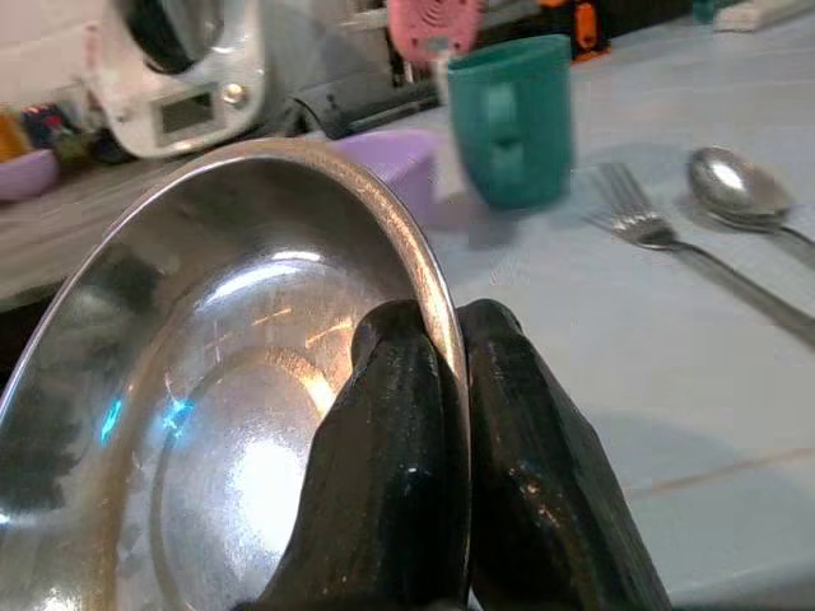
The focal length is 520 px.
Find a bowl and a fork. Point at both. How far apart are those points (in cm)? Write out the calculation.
Bowl: at (27, 177), depth ≈ 87.1 cm
Fork: at (632, 219), depth ≈ 30.0 cm
Offset across the image ≈ 78.5 cm
Depth offset = 87.1 − 30.0 = 57.1 cm
Distance = √(offset across the image² + depth offset²) = √(78.5² + 57.1²) = 97.1 cm
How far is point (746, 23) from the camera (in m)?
0.615
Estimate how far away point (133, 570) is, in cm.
15.1
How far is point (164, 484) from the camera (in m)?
0.158
